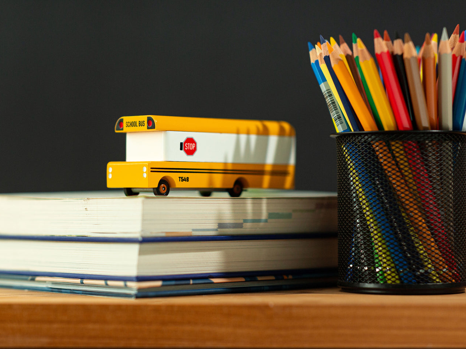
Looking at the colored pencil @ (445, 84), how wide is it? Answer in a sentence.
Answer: From the image, the width of the colored pencil @ (445, 84) is estimated at 0.3 inches.
